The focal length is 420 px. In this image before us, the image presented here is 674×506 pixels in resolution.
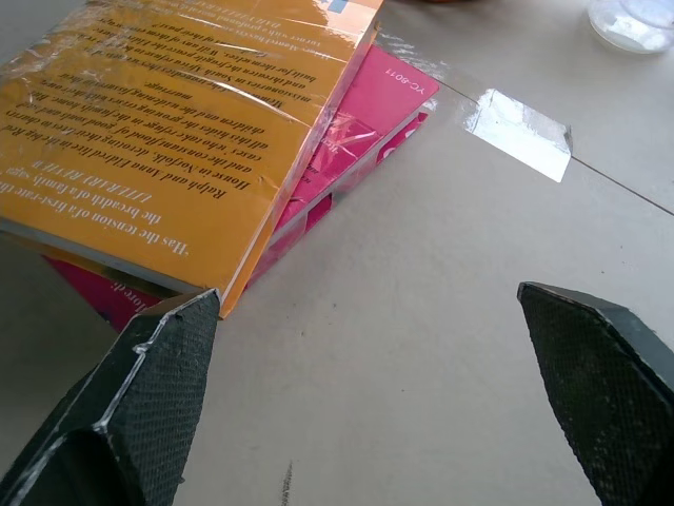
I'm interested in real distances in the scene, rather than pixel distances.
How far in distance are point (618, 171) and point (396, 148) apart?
0.141 metres

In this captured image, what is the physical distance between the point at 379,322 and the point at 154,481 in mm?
131

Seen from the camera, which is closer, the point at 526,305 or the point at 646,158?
the point at 526,305

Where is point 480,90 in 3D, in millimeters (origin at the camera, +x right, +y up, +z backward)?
(98, 106, -270)

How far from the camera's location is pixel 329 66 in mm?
183

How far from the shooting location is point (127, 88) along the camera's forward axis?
15.8cm

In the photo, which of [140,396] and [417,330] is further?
[417,330]

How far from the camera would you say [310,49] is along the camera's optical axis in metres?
0.185

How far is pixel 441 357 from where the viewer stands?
18.0 cm

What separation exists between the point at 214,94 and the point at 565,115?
0.233m

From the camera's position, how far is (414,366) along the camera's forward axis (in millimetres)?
177

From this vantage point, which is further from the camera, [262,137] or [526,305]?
[262,137]

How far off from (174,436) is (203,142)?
107 mm

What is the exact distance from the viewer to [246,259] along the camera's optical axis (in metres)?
0.135

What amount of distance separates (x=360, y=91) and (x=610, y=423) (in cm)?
17.9

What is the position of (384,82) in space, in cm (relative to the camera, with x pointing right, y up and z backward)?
(2.8, 8.8, -21.5)

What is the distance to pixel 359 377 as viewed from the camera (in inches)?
6.78

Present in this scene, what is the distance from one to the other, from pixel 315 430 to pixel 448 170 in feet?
0.516

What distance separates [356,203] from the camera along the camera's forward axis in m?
0.216

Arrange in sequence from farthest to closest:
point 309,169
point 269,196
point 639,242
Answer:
1. point 639,242
2. point 309,169
3. point 269,196

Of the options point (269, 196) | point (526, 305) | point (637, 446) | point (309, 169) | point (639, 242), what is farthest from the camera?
point (639, 242)

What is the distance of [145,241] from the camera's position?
0.127 metres

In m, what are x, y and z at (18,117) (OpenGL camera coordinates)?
(-0.111, 0.048, -0.146)
